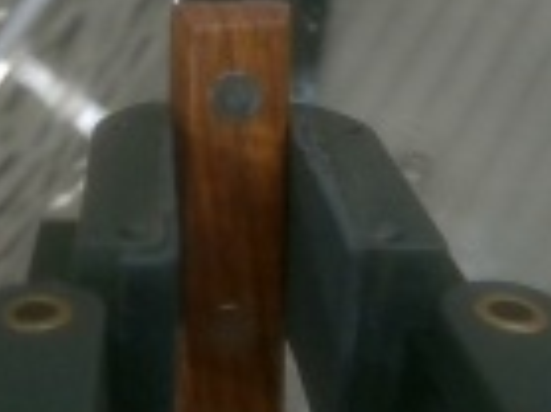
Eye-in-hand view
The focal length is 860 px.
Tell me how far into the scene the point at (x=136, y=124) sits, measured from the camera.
Somewhere near 8.9 cm.
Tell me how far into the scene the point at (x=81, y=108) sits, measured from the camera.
Somewhere near 23.0 cm.
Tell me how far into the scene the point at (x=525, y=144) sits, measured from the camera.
Somewhere near 23.9 cm.
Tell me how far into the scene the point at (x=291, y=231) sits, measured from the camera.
Somewhere near 8.8 cm.
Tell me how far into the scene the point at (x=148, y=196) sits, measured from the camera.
Somewhere near 7.7 cm.
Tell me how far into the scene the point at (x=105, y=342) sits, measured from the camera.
Somewhere near 6.7 cm.
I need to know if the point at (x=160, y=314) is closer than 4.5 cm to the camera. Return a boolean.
false
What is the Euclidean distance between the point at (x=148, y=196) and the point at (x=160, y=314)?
~1.2 cm
